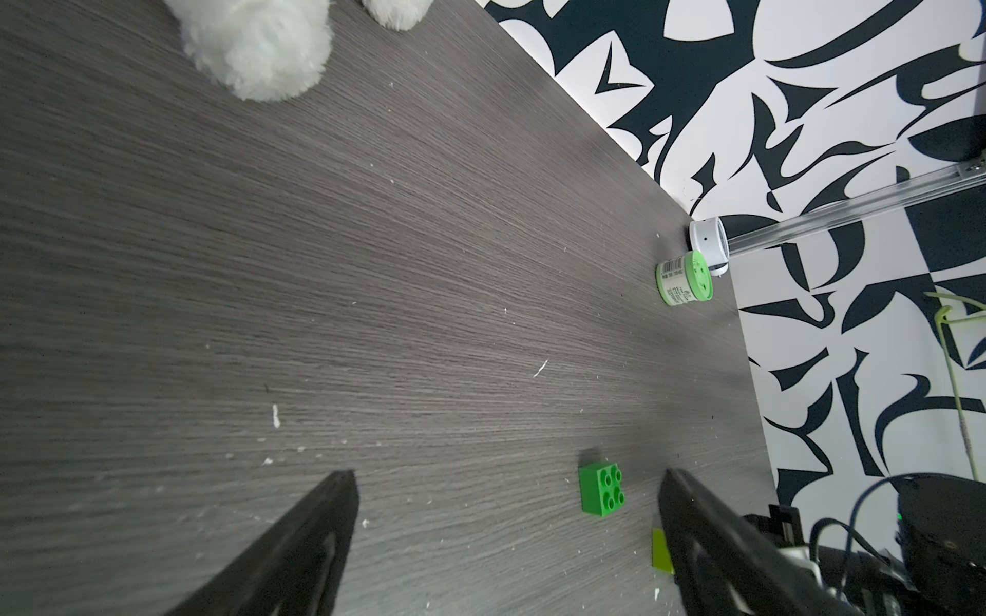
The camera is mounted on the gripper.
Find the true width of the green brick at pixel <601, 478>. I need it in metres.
About 0.036 metres
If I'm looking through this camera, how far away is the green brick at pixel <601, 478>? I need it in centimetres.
About 28.1 centimetres
